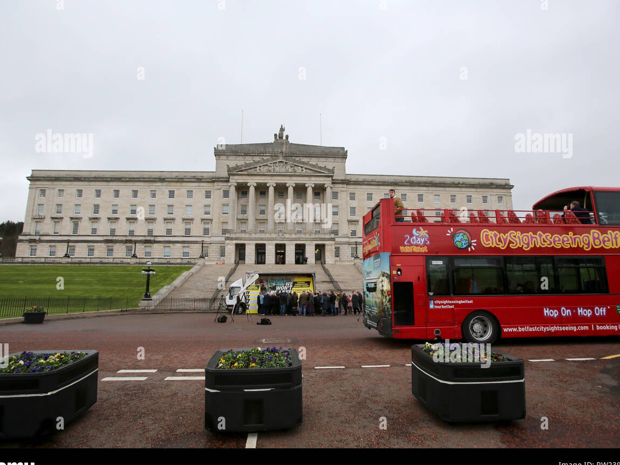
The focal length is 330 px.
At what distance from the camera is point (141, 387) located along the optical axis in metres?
6.58

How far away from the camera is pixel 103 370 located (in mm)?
7905

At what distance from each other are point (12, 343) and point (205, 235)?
5543 centimetres

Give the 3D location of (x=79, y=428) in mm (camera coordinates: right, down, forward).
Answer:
(-3276, 2776, 4621)

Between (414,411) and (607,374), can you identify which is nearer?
(414,411)

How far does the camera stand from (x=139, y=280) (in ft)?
124

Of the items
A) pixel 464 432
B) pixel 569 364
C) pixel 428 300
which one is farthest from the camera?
pixel 428 300

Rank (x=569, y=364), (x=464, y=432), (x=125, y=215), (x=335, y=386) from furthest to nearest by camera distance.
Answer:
(x=125, y=215) > (x=569, y=364) > (x=335, y=386) > (x=464, y=432)

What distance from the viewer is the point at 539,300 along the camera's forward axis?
36.7 ft

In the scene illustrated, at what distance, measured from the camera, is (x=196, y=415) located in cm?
509

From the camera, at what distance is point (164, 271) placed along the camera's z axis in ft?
146

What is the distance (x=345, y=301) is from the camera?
966 inches

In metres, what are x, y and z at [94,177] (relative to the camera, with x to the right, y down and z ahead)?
(-43.98, -11.24, 67.59)

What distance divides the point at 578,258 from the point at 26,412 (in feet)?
48.2

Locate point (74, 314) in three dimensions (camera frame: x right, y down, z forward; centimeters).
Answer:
(-1451, 504, 2012)

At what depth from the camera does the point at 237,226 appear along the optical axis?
210 ft

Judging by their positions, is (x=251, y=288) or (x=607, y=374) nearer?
(x=607, y=374)

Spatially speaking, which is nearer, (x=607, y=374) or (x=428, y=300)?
(x=607, y=374)

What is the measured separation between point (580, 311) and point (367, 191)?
59762 millimetres

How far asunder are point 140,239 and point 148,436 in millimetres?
67003

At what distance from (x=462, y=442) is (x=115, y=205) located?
248ft

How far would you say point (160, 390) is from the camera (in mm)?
6332

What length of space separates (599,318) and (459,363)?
33.4ft
